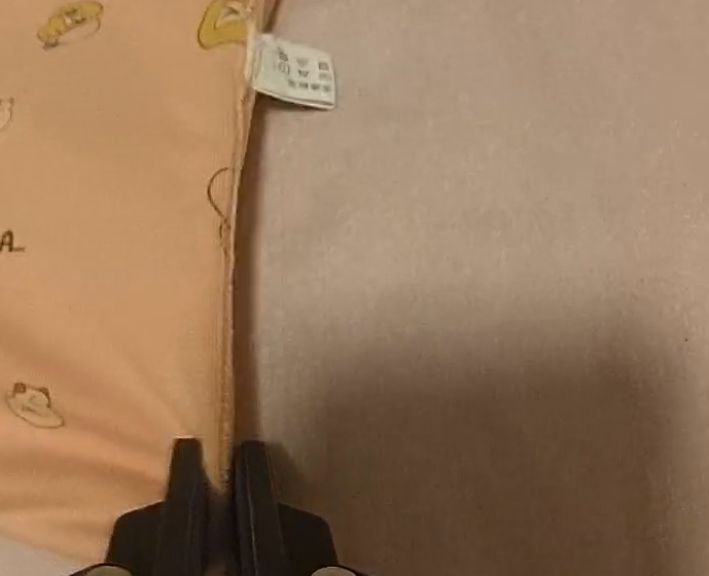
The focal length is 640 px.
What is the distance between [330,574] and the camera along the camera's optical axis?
0.076 m

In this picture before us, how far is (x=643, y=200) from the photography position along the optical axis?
0.111m

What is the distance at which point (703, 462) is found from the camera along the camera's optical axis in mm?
91

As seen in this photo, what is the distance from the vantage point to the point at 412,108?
12.8cm

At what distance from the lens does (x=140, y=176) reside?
0.436ft

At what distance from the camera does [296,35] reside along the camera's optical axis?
5.67 inches

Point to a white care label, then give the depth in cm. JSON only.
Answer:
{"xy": [298, 73], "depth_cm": 13.7}

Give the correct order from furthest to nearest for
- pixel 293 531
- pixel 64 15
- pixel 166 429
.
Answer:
1. pixel 64 15
2. pixel 166 429
3. pixel 293 531

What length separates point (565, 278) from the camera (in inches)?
4.20

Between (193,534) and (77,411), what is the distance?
1.72 inches

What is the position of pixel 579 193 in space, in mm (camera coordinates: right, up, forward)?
(43, 17, 113)

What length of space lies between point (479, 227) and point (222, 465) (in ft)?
0.204

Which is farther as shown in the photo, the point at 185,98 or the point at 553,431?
the point at 185,98

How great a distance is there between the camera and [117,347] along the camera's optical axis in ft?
0.380

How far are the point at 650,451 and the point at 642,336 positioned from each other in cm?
1.9

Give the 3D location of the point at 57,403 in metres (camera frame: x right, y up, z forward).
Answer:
(-0.058, -0.023, 0.113)

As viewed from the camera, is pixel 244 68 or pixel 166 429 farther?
pixel 244 68

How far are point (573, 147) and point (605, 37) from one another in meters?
0.036
